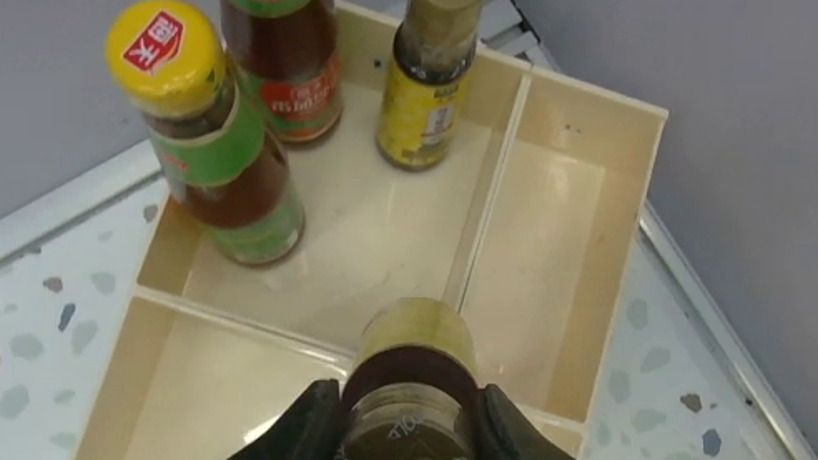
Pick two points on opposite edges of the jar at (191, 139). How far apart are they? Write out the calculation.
Actual size ≈ 3.8 cm
Edge pixels: (159, 158), (251, 106)
Apparent size = √((251 − 159)² + (158 − 106)²) = 106 px
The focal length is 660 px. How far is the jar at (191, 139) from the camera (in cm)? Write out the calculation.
Depth = focal length × actual size ÷ apparent size = 660 × 3.8 ÷ 106 = 23.7 cm
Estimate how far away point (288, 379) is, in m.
0.369
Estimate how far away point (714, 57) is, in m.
0.334
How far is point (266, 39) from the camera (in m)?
0.277
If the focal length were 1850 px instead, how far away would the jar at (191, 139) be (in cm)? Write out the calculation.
Depth = focal length × actual size ÷ apparent size = 1850 × 3.8 ÷ 106 = 66.3 cm
